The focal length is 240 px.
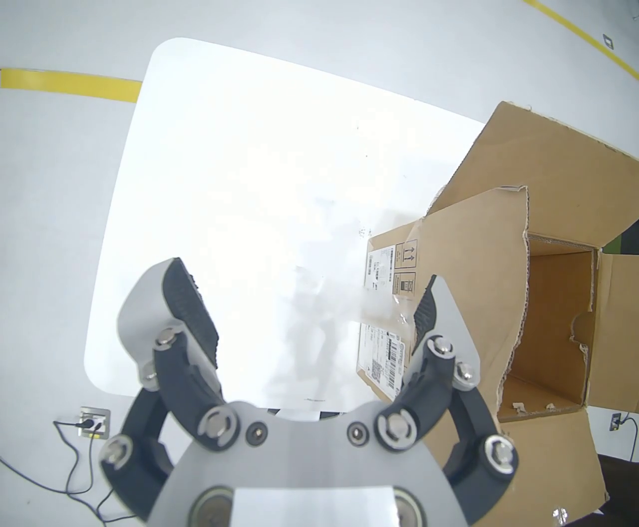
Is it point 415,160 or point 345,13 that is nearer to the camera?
point 415,160

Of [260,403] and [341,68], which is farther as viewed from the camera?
[341,68]

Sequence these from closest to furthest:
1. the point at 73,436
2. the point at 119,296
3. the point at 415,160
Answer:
1. the point at 119,296
2. the point at 415,160
3. the point at 73,436

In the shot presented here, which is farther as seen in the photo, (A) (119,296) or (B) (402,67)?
(B) (402,67)

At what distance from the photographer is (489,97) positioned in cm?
125.1

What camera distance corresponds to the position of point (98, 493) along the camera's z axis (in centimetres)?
82.4

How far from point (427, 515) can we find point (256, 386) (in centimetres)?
38.4

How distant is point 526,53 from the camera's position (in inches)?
52.64

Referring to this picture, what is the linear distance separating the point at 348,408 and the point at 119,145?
1.219 meters

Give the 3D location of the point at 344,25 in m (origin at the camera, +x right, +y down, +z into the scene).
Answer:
(0.165, -1.189, 1.110)

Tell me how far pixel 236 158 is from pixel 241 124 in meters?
0.061

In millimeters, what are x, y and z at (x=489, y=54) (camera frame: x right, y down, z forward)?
(1049, -1240, 1273)

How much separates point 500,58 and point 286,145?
1796 millimetres

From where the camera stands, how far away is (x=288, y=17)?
3.475 ft

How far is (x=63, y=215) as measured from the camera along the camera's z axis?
2.820ft

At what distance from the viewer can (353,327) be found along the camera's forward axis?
41.6cm

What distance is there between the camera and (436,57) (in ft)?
3.933

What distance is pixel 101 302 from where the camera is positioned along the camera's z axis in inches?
13.66

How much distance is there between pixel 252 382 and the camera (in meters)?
0.382

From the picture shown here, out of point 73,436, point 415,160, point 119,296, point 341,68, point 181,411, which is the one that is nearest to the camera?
point 181,411

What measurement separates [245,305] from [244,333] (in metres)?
0.045

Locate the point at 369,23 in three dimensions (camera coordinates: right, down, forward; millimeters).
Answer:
(294, -1237, 1136)

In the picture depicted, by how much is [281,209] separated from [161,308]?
335 mm
